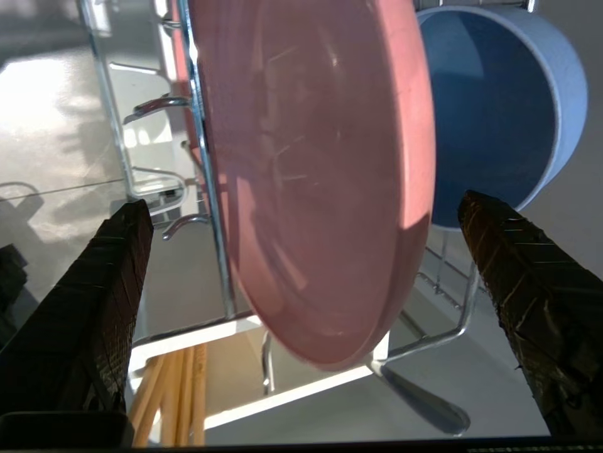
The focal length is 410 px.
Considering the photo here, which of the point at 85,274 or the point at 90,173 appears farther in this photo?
the point at 90,173

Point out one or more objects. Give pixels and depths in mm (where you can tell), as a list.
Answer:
- pink plate (309, 156)
- grey spoon (429, 405): 232 mm
- pale blue bowl (498, 107): 188 mm

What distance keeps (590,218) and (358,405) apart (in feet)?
0.66

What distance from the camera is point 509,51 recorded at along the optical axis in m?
0.17

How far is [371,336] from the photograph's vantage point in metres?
0.13

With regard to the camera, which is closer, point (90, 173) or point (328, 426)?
point (328, 426)

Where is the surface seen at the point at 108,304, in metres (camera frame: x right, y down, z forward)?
(-0.041, 0.017, 0.084)

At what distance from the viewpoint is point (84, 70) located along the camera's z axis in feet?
1.95

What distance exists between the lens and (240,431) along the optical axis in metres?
0.26

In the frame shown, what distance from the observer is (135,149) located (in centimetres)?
49.4

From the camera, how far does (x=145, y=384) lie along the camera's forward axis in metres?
0.19

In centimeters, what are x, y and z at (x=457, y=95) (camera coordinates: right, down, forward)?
(7.5, -6.3, 20.3)

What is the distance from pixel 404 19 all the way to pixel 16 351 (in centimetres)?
10.2

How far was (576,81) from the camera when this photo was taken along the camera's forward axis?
6.63 inches

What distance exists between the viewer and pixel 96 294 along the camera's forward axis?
83 mm

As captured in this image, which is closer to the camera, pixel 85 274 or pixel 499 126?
pixel 85 274

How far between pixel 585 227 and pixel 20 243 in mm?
775

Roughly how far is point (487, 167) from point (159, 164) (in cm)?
41.3
